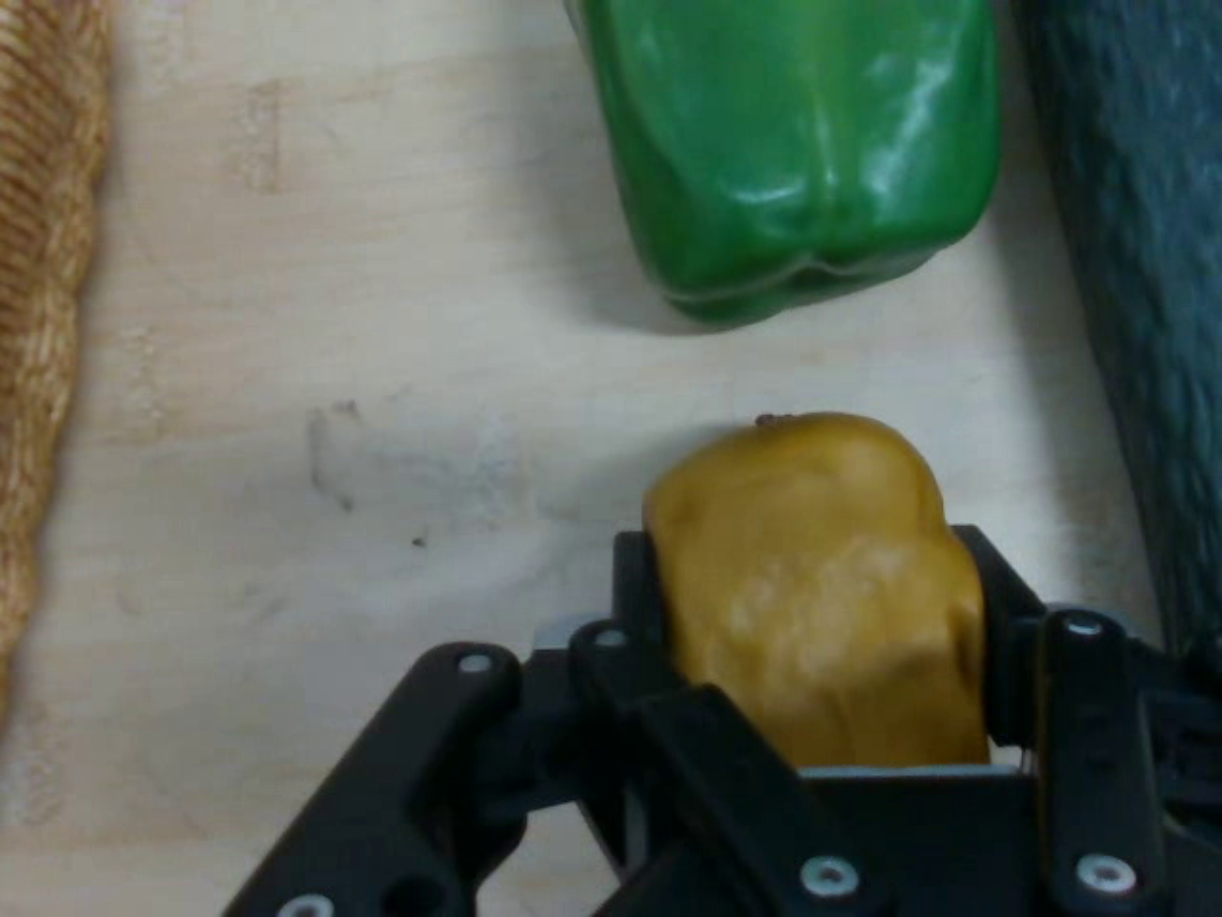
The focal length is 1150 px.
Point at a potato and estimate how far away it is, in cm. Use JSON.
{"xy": [821, 574], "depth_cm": 16.4}
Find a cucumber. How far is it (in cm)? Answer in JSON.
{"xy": [1146, 285], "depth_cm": 18.9}
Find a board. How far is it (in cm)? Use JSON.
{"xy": [342, 381], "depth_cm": 23.0}
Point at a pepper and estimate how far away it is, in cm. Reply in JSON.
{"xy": [802, 136], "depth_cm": 16.2}
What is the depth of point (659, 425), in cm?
22.3
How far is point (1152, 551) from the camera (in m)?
0.199
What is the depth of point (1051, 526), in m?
0.215
